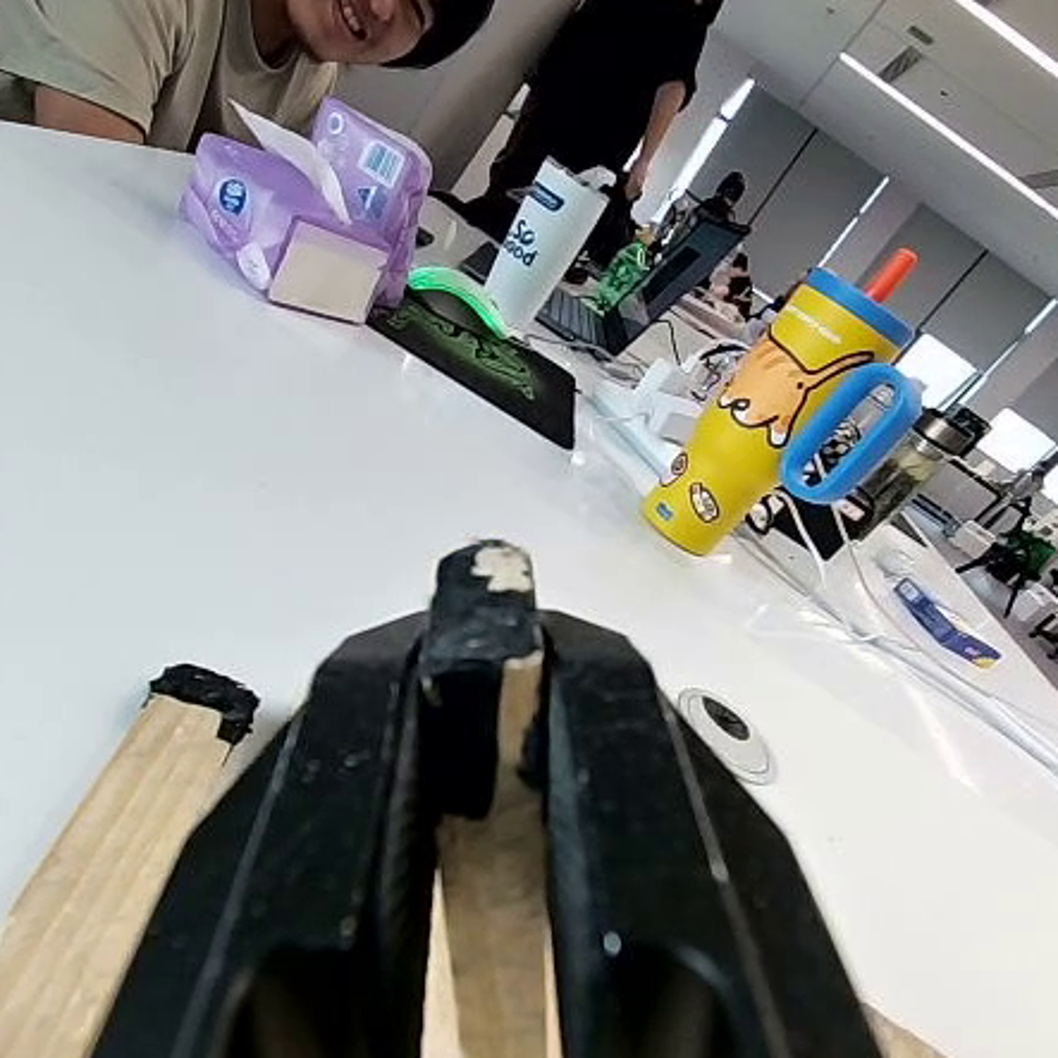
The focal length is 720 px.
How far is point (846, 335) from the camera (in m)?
0.481
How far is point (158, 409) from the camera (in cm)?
31.0
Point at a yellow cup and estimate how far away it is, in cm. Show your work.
Position in the image: (822, 357)
Endpoints: (726, 385), (856, 483)
Size in pixels = sqrt((856 - 726)^2 + (483 - 385)^2) = 163 px
True size: about 11.5 cm
Distance = focal length * true size / size in pixels = 720 * 11.5 / 163 = 50.8 cm
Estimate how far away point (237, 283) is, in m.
0.482
